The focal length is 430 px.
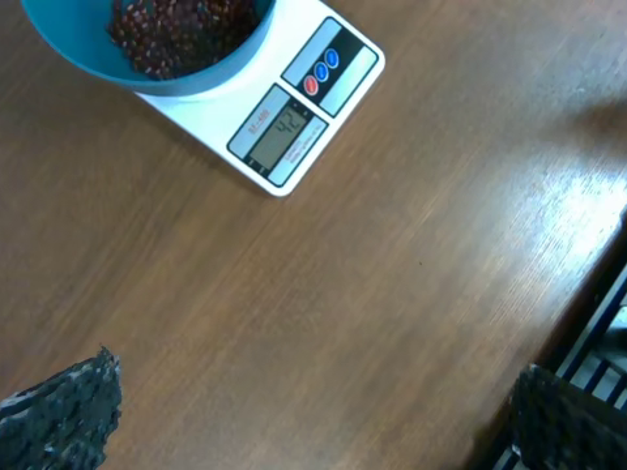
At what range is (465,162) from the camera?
366 mm

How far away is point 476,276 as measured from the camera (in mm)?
358

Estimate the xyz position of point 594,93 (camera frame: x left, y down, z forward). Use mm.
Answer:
(-254, -128, 373)

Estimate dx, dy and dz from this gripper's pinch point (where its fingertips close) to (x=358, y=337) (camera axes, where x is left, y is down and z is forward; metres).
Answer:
(-0.036, 0.051, 0.257)

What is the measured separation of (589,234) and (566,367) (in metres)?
0.12

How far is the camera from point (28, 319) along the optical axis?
0.35m

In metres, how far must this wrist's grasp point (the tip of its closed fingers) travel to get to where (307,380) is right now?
0.27

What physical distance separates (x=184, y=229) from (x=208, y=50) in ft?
0.47

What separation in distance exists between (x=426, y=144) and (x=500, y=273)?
128 mm

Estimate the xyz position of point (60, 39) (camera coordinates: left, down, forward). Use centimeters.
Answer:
(16.2, -12.5, 27.3)

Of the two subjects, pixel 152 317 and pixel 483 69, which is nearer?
pixel 152 317

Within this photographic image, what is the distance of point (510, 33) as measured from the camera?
37.7 cm

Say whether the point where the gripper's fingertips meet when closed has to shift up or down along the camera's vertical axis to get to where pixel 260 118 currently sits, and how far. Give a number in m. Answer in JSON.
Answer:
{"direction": "up", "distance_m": 0.128}

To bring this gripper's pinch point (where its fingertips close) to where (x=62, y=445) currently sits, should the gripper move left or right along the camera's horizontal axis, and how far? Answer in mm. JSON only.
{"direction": "left", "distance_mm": 48}

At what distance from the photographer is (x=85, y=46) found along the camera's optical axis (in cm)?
29.8

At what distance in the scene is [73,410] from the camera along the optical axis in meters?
0.08

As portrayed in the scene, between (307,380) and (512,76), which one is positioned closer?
(307,380)

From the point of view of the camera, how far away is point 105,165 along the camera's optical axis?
36.0 centimetres

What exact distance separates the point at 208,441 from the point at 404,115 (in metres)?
0.32

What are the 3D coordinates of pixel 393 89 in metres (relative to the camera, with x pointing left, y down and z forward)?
(-0.071, -0.128, 0.370)

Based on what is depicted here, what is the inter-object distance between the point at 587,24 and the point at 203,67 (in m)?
0.34

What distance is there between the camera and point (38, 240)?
13.92 inches

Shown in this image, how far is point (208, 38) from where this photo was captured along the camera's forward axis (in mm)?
324

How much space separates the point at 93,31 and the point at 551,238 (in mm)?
402

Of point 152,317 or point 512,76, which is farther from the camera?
point 512,76
